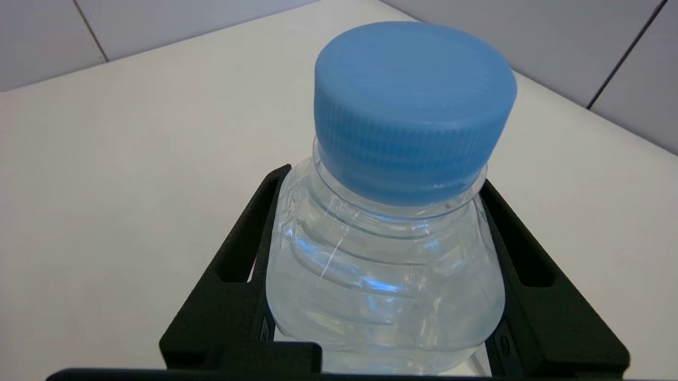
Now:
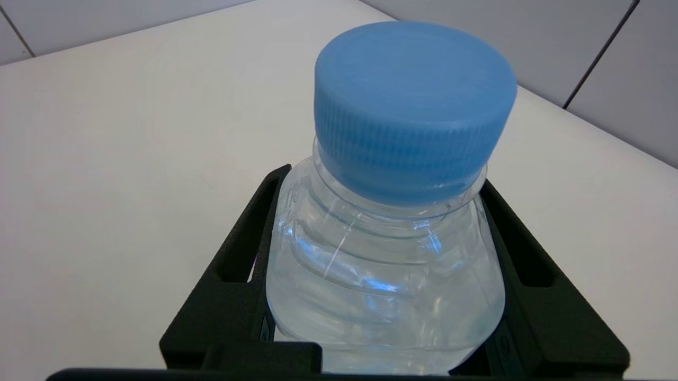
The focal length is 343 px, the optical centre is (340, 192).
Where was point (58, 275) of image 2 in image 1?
[146, 245]
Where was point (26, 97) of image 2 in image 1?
[104, 96]
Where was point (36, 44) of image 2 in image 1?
[110, 50]
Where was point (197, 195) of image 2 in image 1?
[254, 182]
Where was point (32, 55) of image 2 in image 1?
[106, 60]
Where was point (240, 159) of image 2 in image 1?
[289, 151]
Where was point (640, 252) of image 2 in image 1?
[654, 240]
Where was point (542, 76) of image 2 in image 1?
[566, 78]
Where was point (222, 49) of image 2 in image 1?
[266, 53]
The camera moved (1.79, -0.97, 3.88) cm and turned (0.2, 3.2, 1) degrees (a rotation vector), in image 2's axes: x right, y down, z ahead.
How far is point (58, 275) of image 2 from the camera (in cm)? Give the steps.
Match in image 1: (146, 245)
Lens distortion: small
Without the rotation = (146, 245) rotated by (-0.2, -3.2, -1) degrees = (121, 252)
Parallax in x = 121 − 58 = 63 px
Pixels from centre = 121 − 340 = -219 px
Depth = (focal length × move right − pixels from centre × move ahead) / parallax = (343 × 1.79 − (-219) × 3.88) / 63 = (613.97 − (-849.72)) / 63 = 1463.69 / 63 = 23.2 cm
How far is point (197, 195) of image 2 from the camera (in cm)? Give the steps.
Match in image 1: (254, 182)
Lens distortion: small
Without the rotation = (254, 182) rotated by (-0.2, -3.2, -1) degrees = (233, 185)
Parallax in x = 233 − 197 = 36 px
Pixels from centre = 233 − 340 = -107 px
Depth = (focal length × move right − pixels from centre × move ahead) / parallax = (343 × 1.79 − (-107) × 3.88) / 36 = (613.97 − (-415.16)) / 36 = 1029.13 / 36 = 28.6 cm
